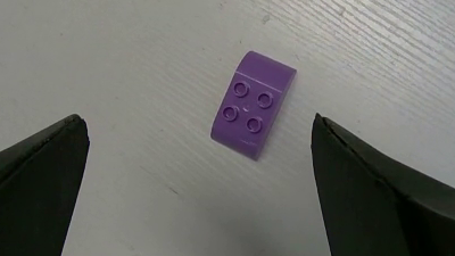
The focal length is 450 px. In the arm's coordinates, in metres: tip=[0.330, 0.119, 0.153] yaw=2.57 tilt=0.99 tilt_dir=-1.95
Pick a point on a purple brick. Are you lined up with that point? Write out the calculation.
Purple brick: pixel (261, 81)
Going straight down, the gripper lands at: (262, 120)
Offset right in the picture ≈ -0.001 m
Offset up in the picture ≈ 0.023 m
Picture right, in the arm's axes = (cos(yaw), sin(yaw)) = (cos(2.57), sin(2.57)) = (-0.841, 0.541)
Picture up, in the arm's axes = (-sin(yaw), cos(yaw)) = (-0.541, -0.841)
Move = offset right × picture right + offset up × picture up = -0.001 × (-0.841, 0.541) + 0.023 × (-0.541, -0.841) = (-0.012, -0.020) m
Target = tip + move = (0.330, 0.119) + (-0.012, -0.020) = (0.318, 0.099) m
Length of the move = √((-0.012)² + (-0.020)²) = 0.023 m
Lined up (within 0.02 m)? 0.023 ≥ 0.02, so no
